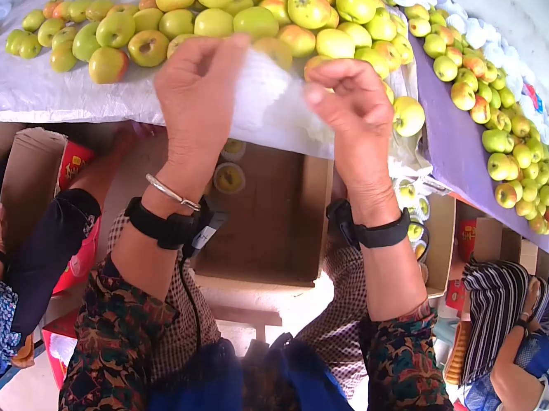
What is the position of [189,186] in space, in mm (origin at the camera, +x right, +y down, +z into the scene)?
(-72, -17, 208)

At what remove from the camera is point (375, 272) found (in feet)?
0.90

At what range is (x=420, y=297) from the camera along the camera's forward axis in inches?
10.01

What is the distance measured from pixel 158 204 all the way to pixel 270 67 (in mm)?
158

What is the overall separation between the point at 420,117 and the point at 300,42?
0.770ft

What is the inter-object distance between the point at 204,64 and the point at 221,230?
58.4 cm

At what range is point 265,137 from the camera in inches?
13.77

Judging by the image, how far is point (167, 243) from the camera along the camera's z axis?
0.732ft

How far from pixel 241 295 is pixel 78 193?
54.7 centimetres

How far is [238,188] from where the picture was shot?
698mm

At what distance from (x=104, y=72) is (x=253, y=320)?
2.444ft

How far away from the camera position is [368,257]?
0.911 ft

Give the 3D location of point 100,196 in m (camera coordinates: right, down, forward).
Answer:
(-0.408, -0.030, 0.495)

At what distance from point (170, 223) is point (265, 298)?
596mm

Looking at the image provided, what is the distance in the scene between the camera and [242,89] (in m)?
0.21

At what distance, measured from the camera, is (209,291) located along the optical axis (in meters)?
0.72

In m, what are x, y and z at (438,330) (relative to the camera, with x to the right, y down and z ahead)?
(0.686, 0.488, 0.776)

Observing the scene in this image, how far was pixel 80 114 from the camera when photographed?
305 mm
